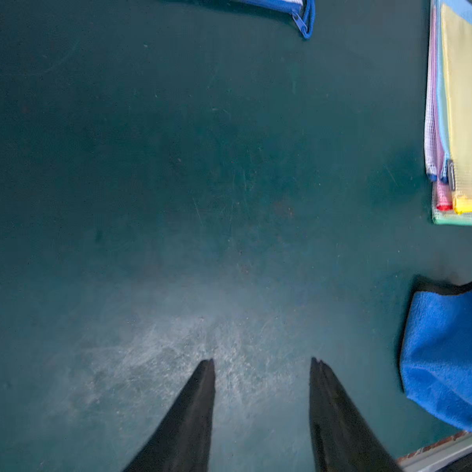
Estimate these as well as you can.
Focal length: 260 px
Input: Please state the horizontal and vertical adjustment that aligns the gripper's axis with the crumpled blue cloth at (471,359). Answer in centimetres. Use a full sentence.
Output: The alignment correction needed for the crumpled blue cloth at (471,359) in the gripper's frame is 20.7 centimetres right and 14.0 centimetres down.
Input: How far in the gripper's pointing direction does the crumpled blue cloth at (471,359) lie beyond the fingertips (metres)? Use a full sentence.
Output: In the gripper's forward direction, the gap from the tips to the crumpled blue cloth at (471,359) measures 0.121 metres.
